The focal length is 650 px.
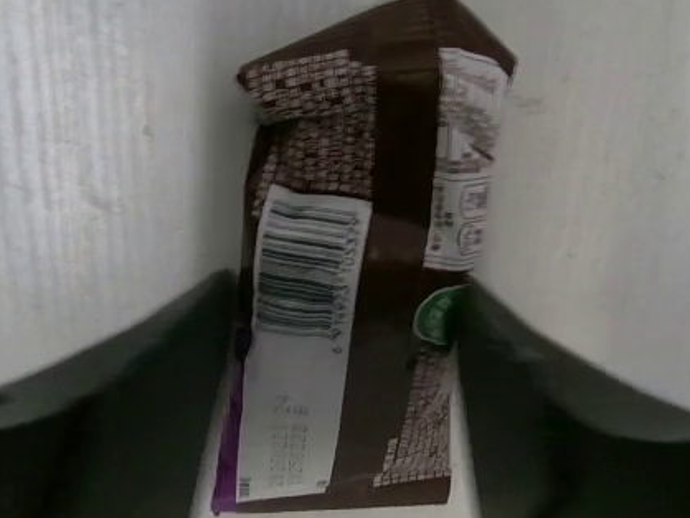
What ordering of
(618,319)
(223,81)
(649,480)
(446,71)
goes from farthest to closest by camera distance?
(618,319)
(223,81)
(446,71)
(649,480)

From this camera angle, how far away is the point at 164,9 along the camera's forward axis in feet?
0.42

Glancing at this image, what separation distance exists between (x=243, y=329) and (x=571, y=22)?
97 mm

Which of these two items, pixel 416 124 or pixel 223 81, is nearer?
pixel 416 124

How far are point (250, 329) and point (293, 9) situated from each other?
2.60 inches

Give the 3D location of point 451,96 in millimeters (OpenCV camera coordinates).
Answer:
(19, -29, 113)

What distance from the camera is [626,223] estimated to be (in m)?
0.16

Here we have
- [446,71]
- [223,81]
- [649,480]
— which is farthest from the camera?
[223,81]

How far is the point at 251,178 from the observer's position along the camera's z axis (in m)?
0.12

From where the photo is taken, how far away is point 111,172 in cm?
13.9

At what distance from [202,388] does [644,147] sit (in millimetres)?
113

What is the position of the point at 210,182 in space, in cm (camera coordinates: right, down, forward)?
(-2.9, -1.7, 14.2)

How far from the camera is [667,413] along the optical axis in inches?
2.83

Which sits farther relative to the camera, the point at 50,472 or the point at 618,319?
the point at 618,319

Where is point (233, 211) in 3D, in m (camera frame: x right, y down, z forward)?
(-0.025, -0.011, 0.145)

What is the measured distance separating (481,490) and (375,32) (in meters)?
0.08

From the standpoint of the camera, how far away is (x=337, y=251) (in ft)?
0.41

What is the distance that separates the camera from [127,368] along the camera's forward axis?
0.298 feet

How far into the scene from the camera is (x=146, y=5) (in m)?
0.13

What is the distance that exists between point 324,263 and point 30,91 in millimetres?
70

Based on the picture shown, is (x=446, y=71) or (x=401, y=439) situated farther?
(x=401, y=439)

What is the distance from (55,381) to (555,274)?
0.384 ft

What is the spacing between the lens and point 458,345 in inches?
5.30
